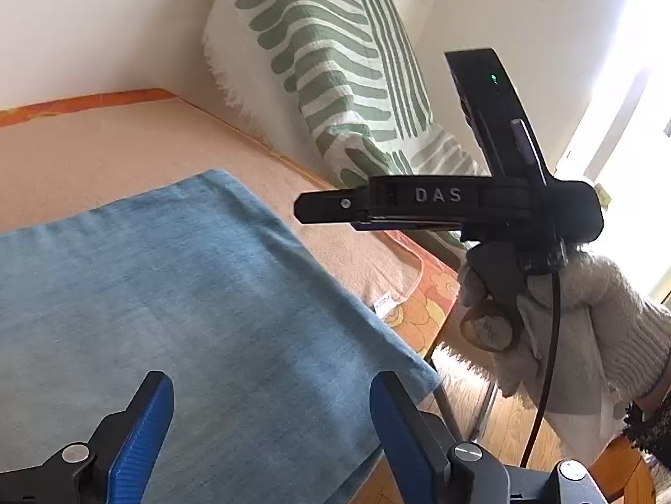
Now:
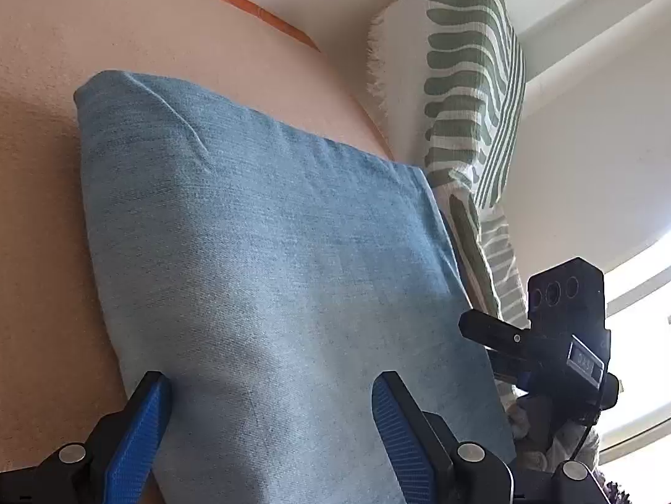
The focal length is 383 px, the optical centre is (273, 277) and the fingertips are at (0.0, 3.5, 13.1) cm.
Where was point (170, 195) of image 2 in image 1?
out of view
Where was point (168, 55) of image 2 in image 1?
[4, 203]
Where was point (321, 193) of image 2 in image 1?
[85, 259]
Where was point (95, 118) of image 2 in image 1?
out of view
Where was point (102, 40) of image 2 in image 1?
out of view
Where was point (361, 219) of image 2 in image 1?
[132, 257]
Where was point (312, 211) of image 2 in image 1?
[73, 279]
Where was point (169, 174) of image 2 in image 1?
out of view
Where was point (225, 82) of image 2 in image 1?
[54, 195]
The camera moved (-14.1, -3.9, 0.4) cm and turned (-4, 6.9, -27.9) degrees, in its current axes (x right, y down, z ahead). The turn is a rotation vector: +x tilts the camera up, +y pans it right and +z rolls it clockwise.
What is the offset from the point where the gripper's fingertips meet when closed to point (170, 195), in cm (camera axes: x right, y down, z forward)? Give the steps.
Match in image 1: out of view, so can't triangulate
Estimated depth ≈ 12.5 cm
Right of the camera ≈ -3.5 cm
Down from the camera ≈ -2.8 cm
Offset = (right, down, depth) - fingertips = (-3.5, -2.8, 12.5) - (0.0, 3.5, 13.1) = (-3.5, -6.3, -0.6) cm
Would closing now pinch that exact spot? no
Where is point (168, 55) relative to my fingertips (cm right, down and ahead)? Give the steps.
Match in image 1: (4, 203)
Lens distortion: too large to triangulate
Estimated depth ≈ 25.5 cm
Right of the camera ≈ -8.2 cm
Down from the camera ≈ -17.4 cm
Offset = (right, down, depth) - fingertips = (-8.2, -17.4, 25.5) - (0.0, 3.5, 13.1) = (-8.2, -20.9, 12.4) cm
Would closing now pinch that exact spot? no
